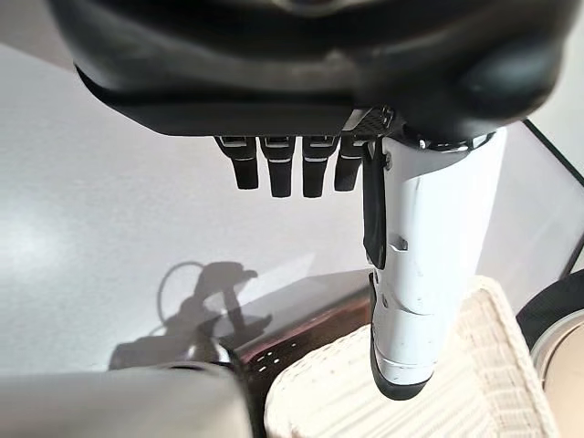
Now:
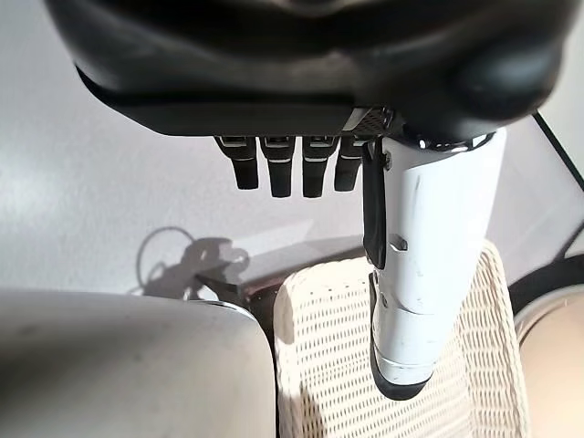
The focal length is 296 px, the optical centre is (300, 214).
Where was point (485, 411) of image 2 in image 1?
out of view
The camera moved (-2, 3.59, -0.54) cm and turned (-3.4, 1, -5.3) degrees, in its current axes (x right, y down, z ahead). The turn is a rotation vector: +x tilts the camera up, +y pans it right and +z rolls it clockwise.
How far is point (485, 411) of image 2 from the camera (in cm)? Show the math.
In image 1: out of view, so can't triangulate
Estimated depth ≈ 36.7 cm
